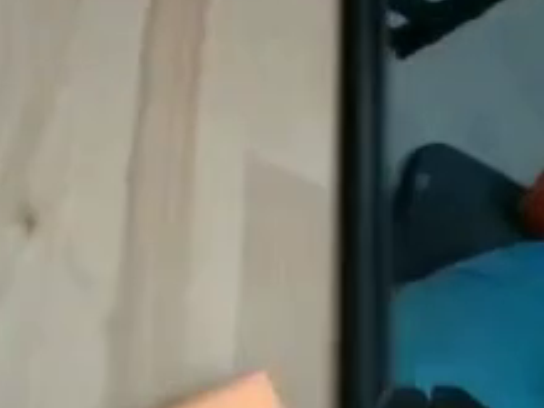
Measure how far the spot at (3, 352) and the spot at (342, 152) are from each other. Give it in cm. Reply in plain English. -> That's roughly 17.4 cm.
Please identify which of the spot at (137, 352) and the spot at (480, 122) is nearest the camera. Reply in plain English. -> Pretty sure it's the spot at (137, 352).
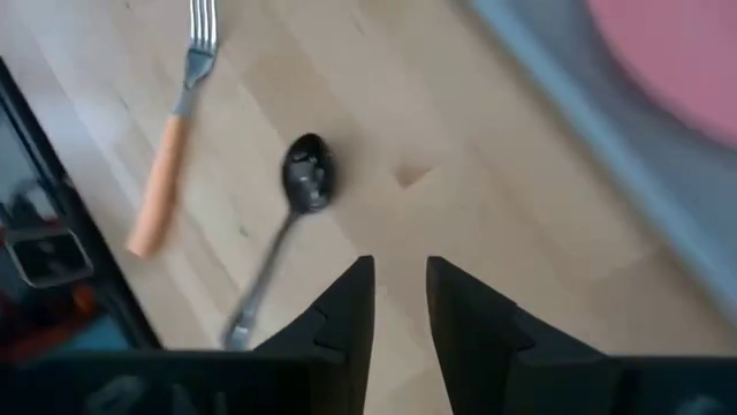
Measure how far the spot at (501, 347) and the spot at (500, 138) are from each other. Give it in cm. Reply in plain English. -> That's roughly 16.0 cm.
Please identify which of the spot at (133, 261) and the spot at (500, 138) is nearest the camera. Reply in plain English. -> Pretty sure it's the spot at (500, 138).
